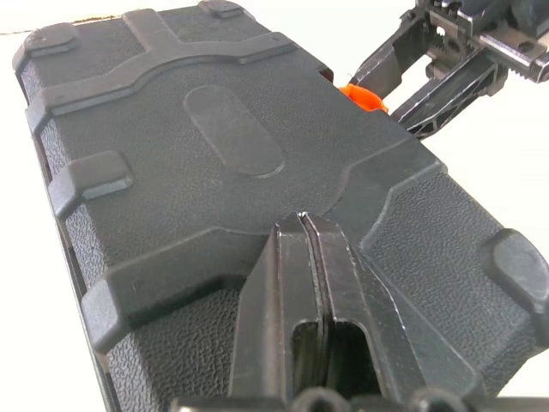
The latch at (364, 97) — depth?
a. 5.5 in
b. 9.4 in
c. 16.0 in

a

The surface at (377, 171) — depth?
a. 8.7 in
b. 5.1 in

b

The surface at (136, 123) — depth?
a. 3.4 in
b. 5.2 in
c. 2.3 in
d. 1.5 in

b

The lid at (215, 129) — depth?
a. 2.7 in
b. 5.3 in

b

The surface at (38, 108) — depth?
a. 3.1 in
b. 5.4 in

b

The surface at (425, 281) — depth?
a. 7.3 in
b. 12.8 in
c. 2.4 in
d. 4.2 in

d

